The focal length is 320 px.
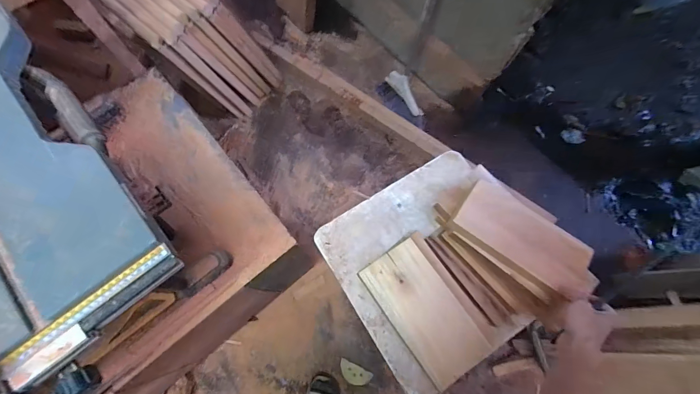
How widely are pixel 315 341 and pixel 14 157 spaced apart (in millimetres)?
1040

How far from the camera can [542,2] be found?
1.04 metres

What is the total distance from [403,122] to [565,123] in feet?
3.75

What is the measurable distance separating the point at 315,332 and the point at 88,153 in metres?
1.00

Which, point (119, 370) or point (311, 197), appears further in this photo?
point (311, 197)

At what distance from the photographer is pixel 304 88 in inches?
60.98

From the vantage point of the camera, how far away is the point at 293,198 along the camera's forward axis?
1374 millimetres

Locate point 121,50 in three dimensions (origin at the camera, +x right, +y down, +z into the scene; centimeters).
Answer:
(-68.6, -43.9, 96.9)

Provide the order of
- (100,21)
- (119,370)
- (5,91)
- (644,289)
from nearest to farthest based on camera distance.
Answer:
1. (5,91)
2. (119,370)
3. (100,21)
4. (644,289)

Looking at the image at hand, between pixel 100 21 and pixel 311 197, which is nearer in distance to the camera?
pixel 100 21

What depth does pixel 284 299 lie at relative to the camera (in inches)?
49.40

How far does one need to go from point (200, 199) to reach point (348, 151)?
0.81 m

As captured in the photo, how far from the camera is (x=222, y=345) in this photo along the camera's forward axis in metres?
1.19

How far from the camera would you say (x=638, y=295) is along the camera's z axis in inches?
45.28

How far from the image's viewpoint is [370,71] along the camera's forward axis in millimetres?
1648

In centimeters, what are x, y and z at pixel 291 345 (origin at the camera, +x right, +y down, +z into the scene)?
(-22.1, 55.6, 121.2)

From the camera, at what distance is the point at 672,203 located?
1.79 meters

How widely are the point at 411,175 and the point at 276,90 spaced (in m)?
0.91

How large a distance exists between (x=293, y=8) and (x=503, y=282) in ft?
5.19

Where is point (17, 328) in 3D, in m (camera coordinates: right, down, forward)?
(-0.393, 0.156, 0.381)

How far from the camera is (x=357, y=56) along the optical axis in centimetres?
167.8

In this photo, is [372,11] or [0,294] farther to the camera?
[372,11]

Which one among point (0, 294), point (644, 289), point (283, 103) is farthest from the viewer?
point (283, 103)
